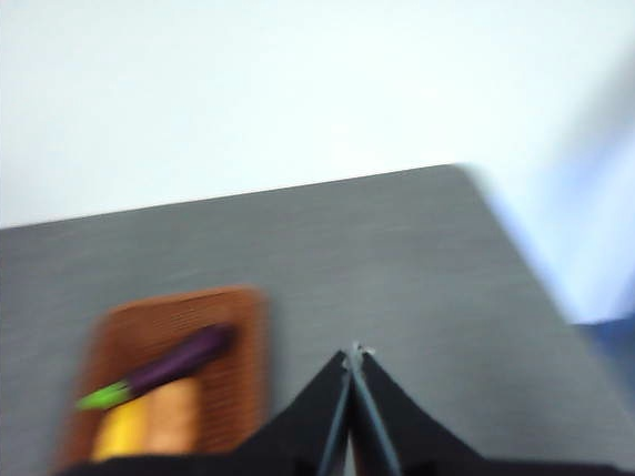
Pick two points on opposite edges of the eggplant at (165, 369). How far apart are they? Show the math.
Physical span ≈ 18.2 cm
Endpoints: (99, 408), (235, 329)
Span in pixels = sqrt((235 - 99)^2 + (408 - 329)^2) = 157 px
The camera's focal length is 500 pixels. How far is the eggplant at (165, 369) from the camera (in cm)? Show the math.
Distance from the camera = focal length * physical span / span in pixels = 500 * 18.2 / 157 = 58.0 cm
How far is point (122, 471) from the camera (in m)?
0.055
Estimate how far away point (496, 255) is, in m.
0.803
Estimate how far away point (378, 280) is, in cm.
76.4
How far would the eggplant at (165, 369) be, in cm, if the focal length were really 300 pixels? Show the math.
Distance from the camera = focal length * physical span / span in pixels = 300 * 18.2 / 157 = 34.8 cm
